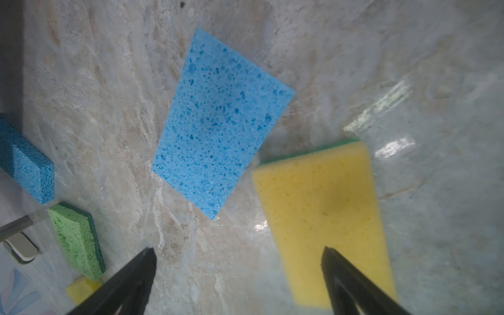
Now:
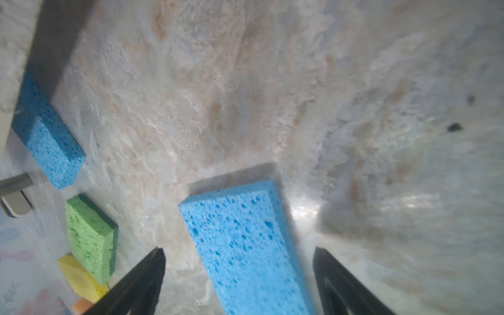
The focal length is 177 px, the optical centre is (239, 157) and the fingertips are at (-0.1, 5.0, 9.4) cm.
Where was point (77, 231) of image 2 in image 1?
[63, 234]
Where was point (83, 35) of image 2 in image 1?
[24, 70]
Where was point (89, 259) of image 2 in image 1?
[78, 256]
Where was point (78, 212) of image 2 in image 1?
[57, 212]
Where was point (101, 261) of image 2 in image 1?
[85, 251]
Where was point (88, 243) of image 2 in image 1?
[72, 239]
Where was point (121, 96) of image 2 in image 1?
[55, 98]
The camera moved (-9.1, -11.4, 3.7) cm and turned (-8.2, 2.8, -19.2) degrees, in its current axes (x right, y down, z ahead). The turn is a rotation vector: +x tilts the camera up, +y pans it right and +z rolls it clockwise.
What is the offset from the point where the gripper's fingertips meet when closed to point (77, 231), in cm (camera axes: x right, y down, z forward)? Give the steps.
Match in image 1: (63, 234)
Lens distortion: small
Corrected for the turn = (63, 234) rotated by (8.2, -2.8, 19.2) degrees = (38, 145)
Parallax in y = 145 − 231 = -86 px
Pixels from centre = 145 − 157 = -12 px
Depth = (focal length × move down − pixels from centre × move ahead) ÷ parallax = (177 × (-11.4) − (-12) × 3.7) ÷ (-86) = (-2017.8 − (-44.4)) ÷ (-86) = -1973.4 ÷ (-86) = 22.9 cm
Right of the camera ≈ -20.9 cm
Down from the camera ≈ 9.1 cm
Offset = (right, down, depth) − fingertips = (-20.9, 9.1, 22.9) − (-0.1, 5.0, 9.4) = (-20.8, 4.1, 13.5) cm
Between the fingers? no
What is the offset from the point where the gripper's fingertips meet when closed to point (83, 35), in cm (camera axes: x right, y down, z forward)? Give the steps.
Match in image 1: (24, 70)
Lens distortion: small
Corrected for the turn = (24, 70) rotated by (8.2, -2.8, 19.2) degrees = (26, -55)
Parallax in y = -55 − 35 = -90 px
Pixels from centre = -55 − 157 = -212 px
Depth = (focal length × move down − pixels from centre × move ahead) ÷ parallax = (177 × (-11.4) − (-212) × 3.7) ÷ (-90) = (-2017.8 − (-784.4)) ÷ (-90) = -1233.4 ÷ (-90) = 13.7 cm
Right of the camera ≈ -12.1 cm
Down from the camera ≈ -8.9 cm
Offset = (right, down, depth) − fingertips = (-12.1, -8.9, 13.7) − (-0.1, 5.0, 9.4) = (-12.0, -13.9, 4.3) cm
Between the fingers? no
